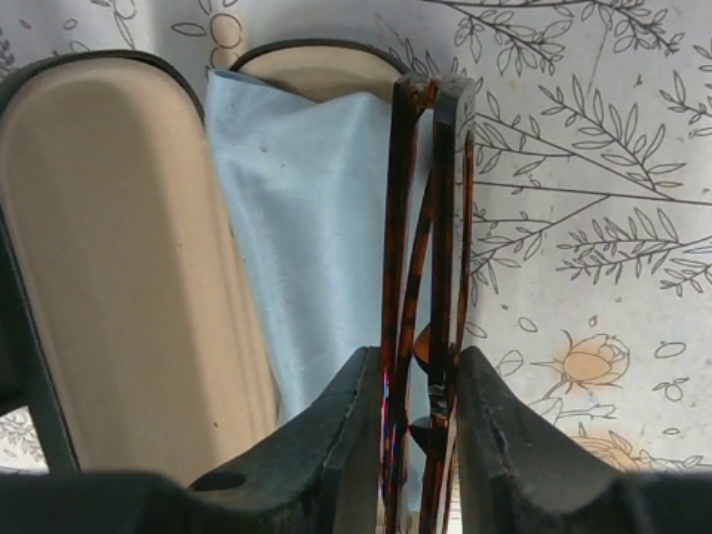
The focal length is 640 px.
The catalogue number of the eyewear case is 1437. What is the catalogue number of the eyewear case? 1437
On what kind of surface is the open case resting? The open case is resting on a white surface printed with leafy branches and flowers.
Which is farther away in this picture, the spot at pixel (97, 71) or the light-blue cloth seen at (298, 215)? The light-blue cloth seen at (298, 215) is further.
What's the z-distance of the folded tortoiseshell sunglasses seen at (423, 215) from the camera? That's 129 mm.
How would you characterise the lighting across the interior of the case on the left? The lighting is uneven, with a soft shadow covering part of the beige interior.
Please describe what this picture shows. A dark gripper holds a folded pair of brown tortoiseshell glasses over an open case with a beige interior and a light-blue cloth, on a white surface with a botanical print.
